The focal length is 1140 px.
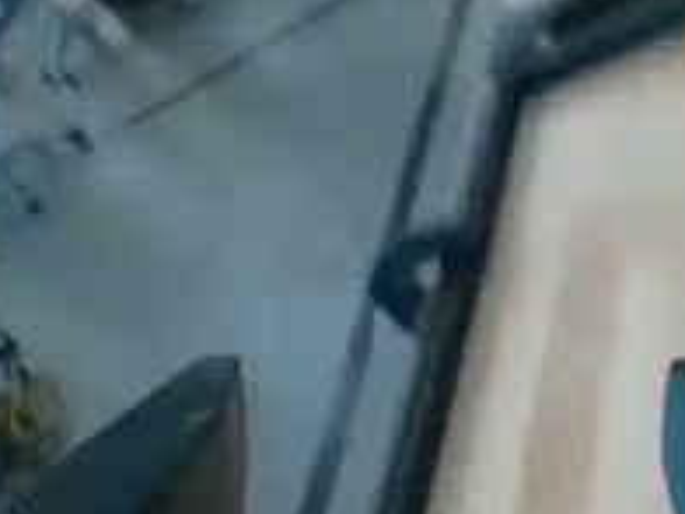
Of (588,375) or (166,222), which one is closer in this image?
(588,375)

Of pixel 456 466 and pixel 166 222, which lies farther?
pixel 166 222

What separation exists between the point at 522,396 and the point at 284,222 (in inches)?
96.07

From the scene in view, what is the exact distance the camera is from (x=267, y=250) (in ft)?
9.67

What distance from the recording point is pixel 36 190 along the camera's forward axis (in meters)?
4.55

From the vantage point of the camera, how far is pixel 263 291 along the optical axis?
281.8 cm

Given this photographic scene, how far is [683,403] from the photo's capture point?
10.1 cm

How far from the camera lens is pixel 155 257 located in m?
3.47

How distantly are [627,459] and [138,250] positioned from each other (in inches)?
126.56

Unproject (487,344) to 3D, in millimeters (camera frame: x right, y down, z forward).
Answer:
(77, 46, 601)

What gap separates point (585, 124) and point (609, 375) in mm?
191

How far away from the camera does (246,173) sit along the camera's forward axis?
11.063 feet

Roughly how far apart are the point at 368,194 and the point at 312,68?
2.876 feet

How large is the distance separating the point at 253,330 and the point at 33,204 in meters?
2.09

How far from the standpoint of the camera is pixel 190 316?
3.05m

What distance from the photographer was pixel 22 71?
17.204 ft

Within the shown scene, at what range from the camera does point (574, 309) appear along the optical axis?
57.0 cm

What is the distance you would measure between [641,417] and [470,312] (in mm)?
152

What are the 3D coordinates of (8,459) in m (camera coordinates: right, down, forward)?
(-0.980, 0.594, 3.370)

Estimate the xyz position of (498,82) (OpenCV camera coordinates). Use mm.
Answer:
(101, -114, 730)
